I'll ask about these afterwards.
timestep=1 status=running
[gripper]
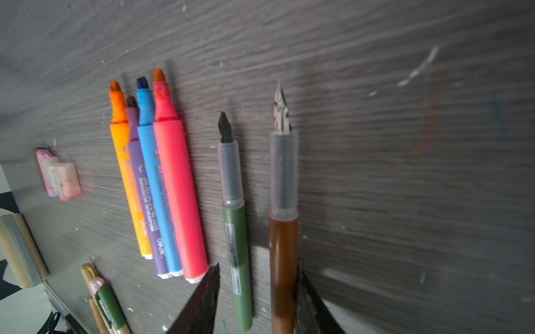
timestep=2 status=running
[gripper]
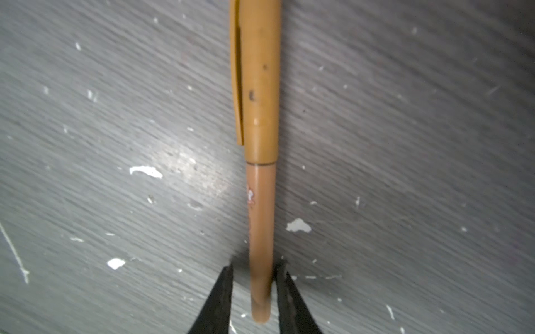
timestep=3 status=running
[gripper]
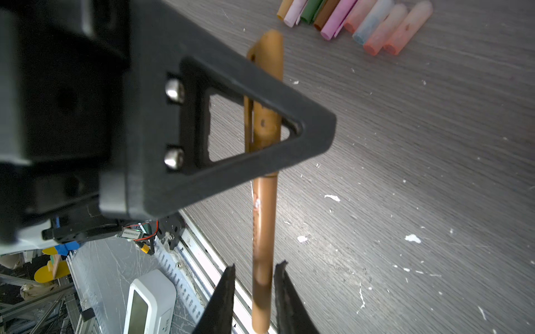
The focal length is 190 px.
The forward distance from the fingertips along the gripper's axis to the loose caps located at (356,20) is 16.2 cm.
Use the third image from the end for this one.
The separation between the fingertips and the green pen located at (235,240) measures 1.8 cm.
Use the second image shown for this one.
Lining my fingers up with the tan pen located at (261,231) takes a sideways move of 0.3 cm to the right.
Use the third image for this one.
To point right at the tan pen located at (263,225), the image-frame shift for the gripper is up.
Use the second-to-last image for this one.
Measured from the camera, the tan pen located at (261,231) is 7.5 cm away.
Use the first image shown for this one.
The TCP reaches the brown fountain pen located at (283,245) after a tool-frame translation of 1.2 cm to the right, 2.5 cm up and 0.6 cm back.
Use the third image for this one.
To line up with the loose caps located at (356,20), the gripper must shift right.
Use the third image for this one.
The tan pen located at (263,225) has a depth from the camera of 8.7 cm.
